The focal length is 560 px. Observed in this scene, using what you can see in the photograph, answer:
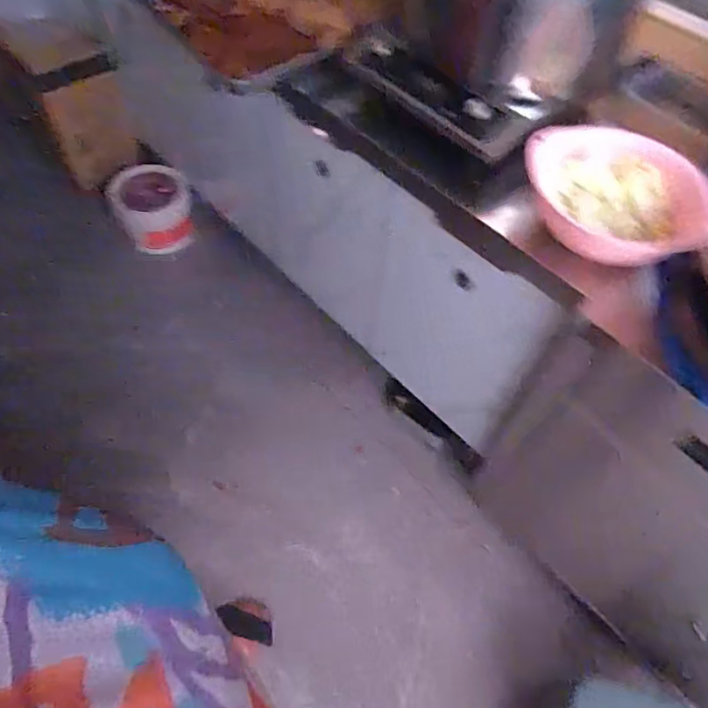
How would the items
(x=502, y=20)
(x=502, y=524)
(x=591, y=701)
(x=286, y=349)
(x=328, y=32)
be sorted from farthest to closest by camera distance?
(x=286, y=349), (x=502, y=524), (x=591, y=701), (x=328, y=32), (x=502, y=20)

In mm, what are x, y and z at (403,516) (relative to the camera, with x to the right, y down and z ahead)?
(133, 436, 1502)

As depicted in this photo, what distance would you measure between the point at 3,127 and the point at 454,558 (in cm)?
197.7

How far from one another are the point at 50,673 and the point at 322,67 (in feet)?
3.455

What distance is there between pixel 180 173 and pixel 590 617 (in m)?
1.708

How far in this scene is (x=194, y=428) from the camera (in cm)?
161.4

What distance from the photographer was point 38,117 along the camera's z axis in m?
1.806

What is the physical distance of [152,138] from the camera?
5.611 ft

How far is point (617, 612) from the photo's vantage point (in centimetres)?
132.7

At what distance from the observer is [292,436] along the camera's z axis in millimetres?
1619

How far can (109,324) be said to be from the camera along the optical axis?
169.1 cm

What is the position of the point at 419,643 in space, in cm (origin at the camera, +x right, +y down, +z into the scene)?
(16.2, 72.0, 139.2)

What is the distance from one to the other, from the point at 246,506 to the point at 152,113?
3.842ft

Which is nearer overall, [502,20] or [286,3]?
[502,20]

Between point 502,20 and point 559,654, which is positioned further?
point 559,654

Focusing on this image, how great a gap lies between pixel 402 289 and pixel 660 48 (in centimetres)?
73.0

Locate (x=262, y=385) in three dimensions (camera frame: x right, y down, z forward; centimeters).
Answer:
(-27.2, 9.2, 166.3)

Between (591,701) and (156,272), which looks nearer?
(591,701)

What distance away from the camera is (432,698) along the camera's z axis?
1.336 meters

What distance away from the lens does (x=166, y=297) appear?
1.752 metres

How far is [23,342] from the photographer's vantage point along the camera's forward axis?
1.593m

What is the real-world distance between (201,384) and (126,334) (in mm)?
275

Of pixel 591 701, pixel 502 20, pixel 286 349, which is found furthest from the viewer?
pixel 286 349
